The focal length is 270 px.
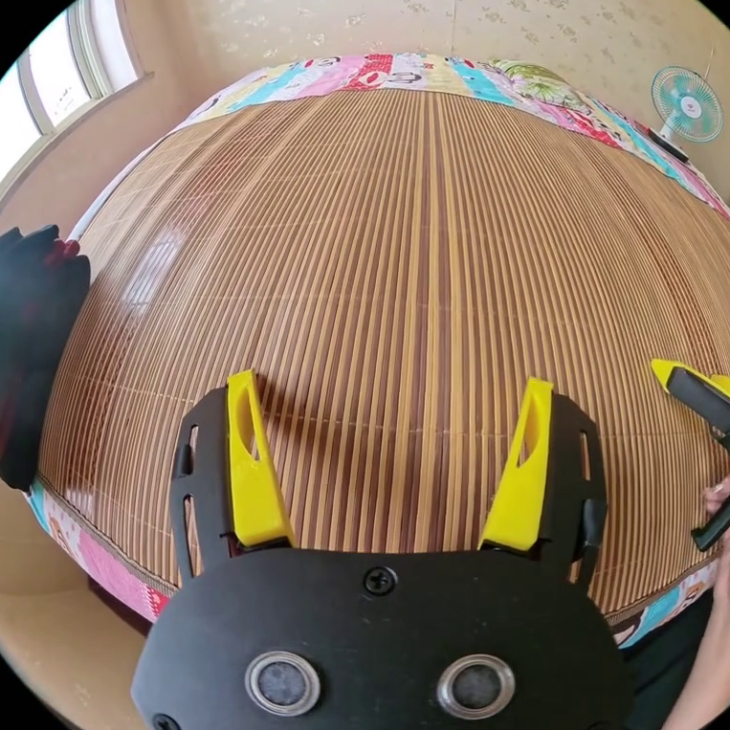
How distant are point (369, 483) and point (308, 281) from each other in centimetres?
14.8

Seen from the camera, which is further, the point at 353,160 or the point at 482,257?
the point at 353,160

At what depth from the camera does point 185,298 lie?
210 millimetres

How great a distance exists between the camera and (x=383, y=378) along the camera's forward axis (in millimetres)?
163

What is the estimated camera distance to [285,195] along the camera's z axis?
10.01 inches

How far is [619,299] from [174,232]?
47.7 centimetres

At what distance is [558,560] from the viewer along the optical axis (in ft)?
0.16

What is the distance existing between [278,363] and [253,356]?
0.02 metres

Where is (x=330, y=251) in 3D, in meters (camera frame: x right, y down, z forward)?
(-0.029, -0.092, 0.210)

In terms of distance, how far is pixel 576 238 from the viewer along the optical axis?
20.5 centimetres

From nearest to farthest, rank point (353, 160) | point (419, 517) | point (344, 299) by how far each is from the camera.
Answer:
point (419, 517) → point (344, 299) → point (353, 160)

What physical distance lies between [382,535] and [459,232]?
0.23 m

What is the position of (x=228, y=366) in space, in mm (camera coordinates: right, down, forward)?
(-95, 1, 176)

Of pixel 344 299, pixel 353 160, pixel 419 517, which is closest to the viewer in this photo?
pixel 419 517

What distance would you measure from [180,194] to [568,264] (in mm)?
492

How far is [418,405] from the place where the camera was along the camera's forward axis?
15.4 centimetres

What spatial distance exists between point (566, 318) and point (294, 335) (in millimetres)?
203

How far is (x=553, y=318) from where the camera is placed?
17.1 cm

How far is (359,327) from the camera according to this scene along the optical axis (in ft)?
0.58

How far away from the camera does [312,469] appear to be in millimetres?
145

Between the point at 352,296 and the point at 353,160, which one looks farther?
the point at 353,160

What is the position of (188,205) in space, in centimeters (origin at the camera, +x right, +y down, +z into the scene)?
(-23.8, -20.9, 28.0)

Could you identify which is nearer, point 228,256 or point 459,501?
point 459,501
